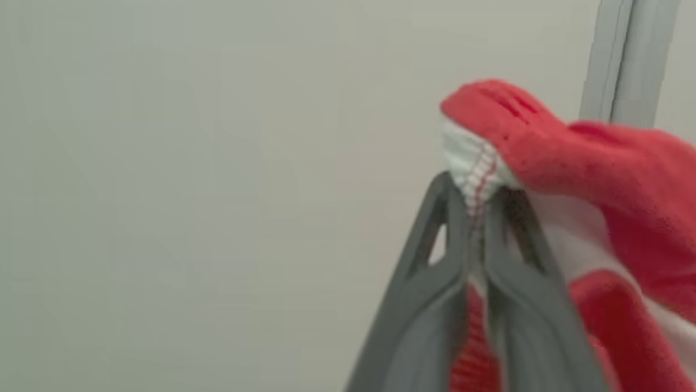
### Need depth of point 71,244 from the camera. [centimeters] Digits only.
46.8

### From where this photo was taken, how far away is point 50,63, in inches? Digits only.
17.2

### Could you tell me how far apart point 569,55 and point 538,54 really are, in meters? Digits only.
0.026

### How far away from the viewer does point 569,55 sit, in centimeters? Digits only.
43.3

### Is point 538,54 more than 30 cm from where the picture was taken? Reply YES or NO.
YES

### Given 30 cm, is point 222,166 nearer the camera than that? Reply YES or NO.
NO

